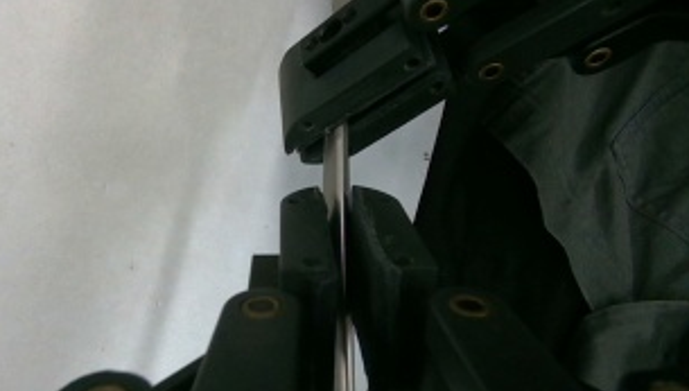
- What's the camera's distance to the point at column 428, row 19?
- That's 8.5 centimeters.
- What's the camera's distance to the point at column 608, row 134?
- That's 27.0 centimeters.
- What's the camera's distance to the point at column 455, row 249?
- That's 25.6 centimeters.
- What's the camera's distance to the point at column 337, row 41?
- That's 9.2 centimeters.
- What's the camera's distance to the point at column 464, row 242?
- That's 25.8 centimeters.
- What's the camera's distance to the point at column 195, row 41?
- That's 15.1 centimeters.
